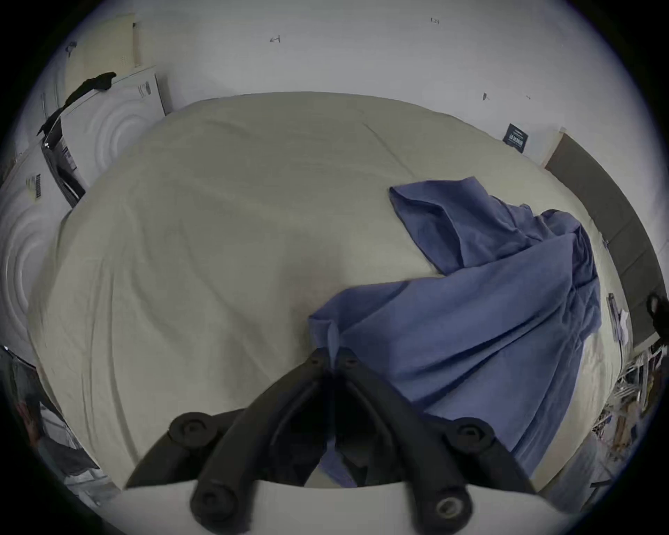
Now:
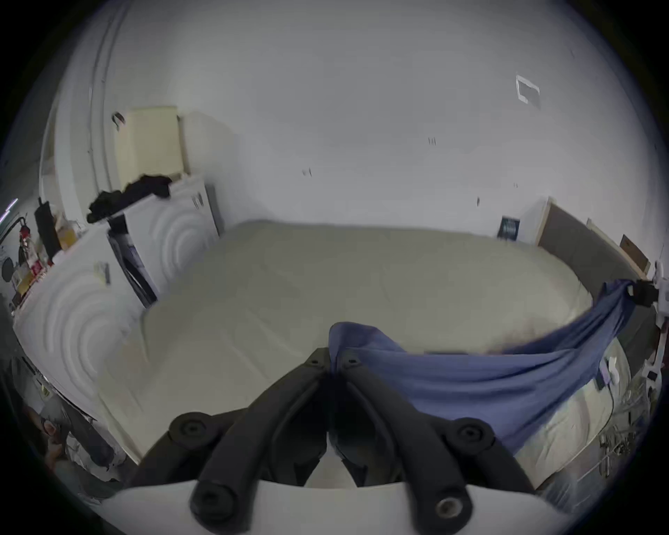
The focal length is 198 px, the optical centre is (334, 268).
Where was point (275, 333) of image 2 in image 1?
[181, 170]
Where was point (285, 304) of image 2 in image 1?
[210, 141]
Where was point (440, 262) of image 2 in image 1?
[441, 128]
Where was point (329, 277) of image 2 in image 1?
[283, 115]
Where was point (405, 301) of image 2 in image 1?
[395, 138]
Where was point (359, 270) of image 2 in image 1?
[328, 112]
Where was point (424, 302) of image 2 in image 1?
[424, 145]
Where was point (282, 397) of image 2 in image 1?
on the gripper
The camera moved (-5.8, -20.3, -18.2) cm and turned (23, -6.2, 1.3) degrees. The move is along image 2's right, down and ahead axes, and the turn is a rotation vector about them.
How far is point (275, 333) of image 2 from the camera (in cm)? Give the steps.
Match in image 1: (181, 170)
Lens distortion: too large to triangulate
Estimated depth: about 45.8 cm
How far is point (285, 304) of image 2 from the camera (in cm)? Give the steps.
Match in image 1: (210, 141)
Lens distortion: too large to triangulate
Estimated depth: about 54.1 cm
